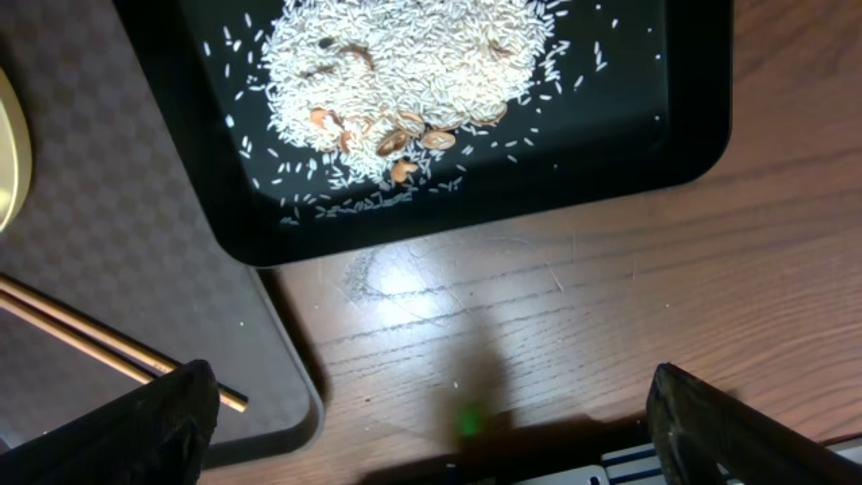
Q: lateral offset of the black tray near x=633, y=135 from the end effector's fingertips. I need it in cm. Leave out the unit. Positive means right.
11.7
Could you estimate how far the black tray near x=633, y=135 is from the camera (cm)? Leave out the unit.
24.8
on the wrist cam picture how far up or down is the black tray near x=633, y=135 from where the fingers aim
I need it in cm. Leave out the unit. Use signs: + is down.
-2.3
